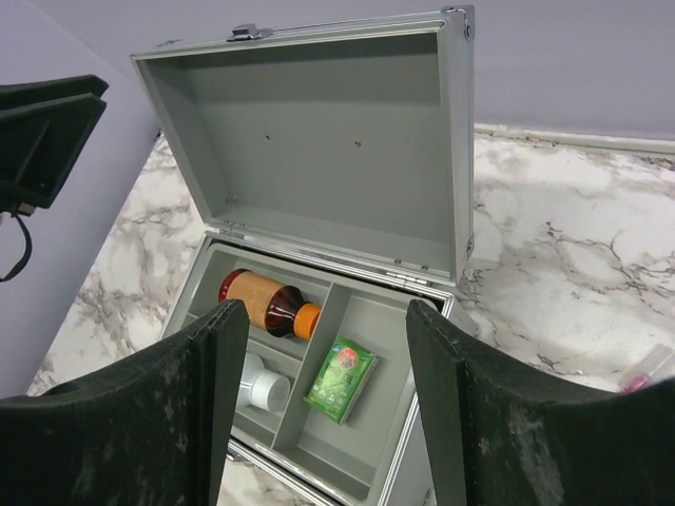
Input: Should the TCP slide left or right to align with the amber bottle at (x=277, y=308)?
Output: left
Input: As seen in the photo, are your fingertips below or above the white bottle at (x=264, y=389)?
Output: above
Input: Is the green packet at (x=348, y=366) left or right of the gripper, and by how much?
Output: right 0.5 inches
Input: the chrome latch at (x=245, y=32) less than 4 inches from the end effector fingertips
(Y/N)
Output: N
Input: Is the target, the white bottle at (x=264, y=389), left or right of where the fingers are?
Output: left
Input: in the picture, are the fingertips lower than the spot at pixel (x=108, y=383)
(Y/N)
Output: N
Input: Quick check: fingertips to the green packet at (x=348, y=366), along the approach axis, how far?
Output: 2.3 inches
